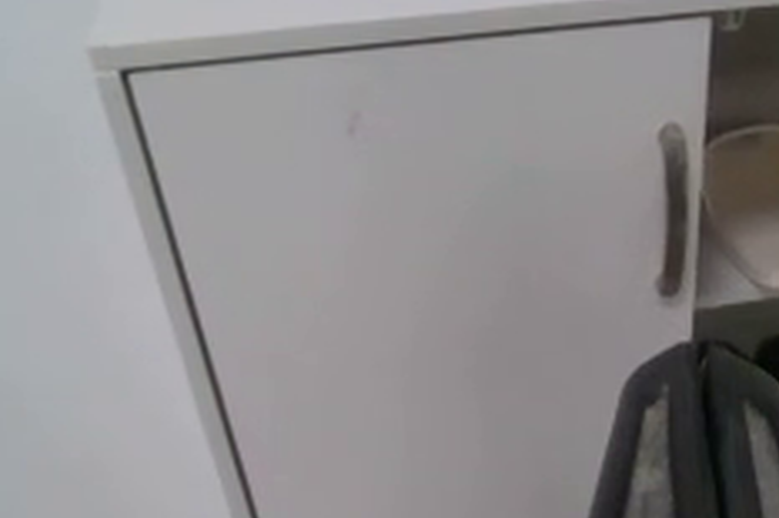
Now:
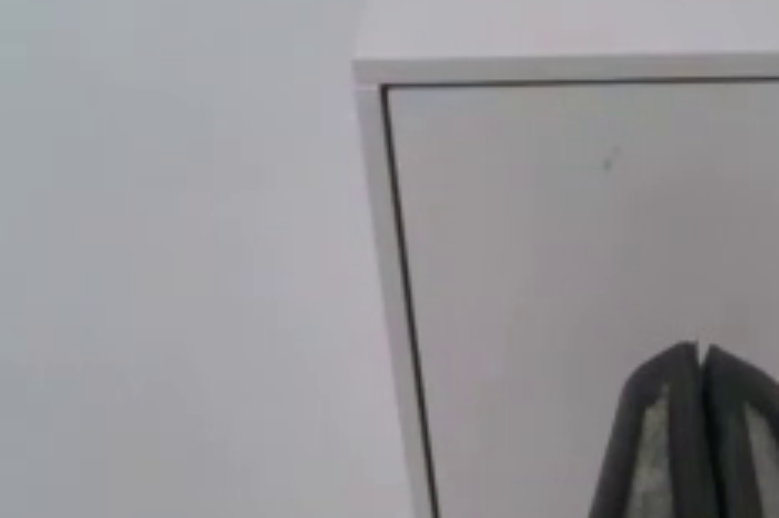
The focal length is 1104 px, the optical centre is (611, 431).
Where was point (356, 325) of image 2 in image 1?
[160, 332]
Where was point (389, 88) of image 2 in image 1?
[129, 73]
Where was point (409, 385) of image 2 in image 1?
[196, 362]
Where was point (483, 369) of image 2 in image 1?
[266, 338]
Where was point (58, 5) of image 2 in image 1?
out of view
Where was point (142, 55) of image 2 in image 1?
out of view
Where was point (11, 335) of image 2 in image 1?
out of view
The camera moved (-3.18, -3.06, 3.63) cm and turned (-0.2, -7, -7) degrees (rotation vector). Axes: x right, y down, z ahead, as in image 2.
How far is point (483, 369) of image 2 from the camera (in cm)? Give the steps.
Same point in image 1: (266, 338)
Lens distortion: small
Without the rotation = (266, 338) rotated by (0.2, 7, 7) degrees = (422, 305)
Parallax in y = 305 - 369 = -64 px
Pixels from centre = 305 - 431 = -126 px
Depth = (focal length · move down - pixels from centre · move ahead) / parallax = (1104 · (-3.06) - (-126) · 3.63) / (-64) = (-3378.24 - (-457.38)) / (-64) = -2920.86 / (-64) = 45.6 cm
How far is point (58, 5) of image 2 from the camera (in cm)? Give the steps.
Same point in image 1: out of view, so can't triangulate
Depth ≈ 60.5 cm
